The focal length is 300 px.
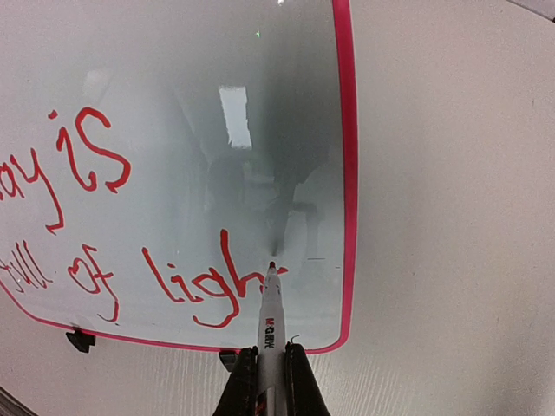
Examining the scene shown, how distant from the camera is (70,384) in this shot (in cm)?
25.6

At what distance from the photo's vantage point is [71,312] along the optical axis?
225 mm

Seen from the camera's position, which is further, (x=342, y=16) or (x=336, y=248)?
(x=336, y=248)

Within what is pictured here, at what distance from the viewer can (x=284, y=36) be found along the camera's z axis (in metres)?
0.105

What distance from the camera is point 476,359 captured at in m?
0.215

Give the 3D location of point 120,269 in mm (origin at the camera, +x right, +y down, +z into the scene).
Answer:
(-103, 42, 182)

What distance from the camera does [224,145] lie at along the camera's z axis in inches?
5.15

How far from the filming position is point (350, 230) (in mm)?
152

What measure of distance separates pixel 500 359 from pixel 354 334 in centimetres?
16.5

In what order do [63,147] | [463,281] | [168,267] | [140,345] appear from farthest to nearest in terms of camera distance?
[140,345] > [463,281] > [168,267] > [63,147]

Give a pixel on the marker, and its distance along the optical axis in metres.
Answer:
[270, 313], 0.110 metres

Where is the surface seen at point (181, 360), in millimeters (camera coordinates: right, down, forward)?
(-86, 144, 249)

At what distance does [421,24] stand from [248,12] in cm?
30.2

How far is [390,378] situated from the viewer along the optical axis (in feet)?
0.737

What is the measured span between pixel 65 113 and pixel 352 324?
10.16 inches

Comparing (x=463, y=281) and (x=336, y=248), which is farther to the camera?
(x=463, y=281)

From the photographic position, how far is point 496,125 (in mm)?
251

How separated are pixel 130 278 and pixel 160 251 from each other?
1.64 inches
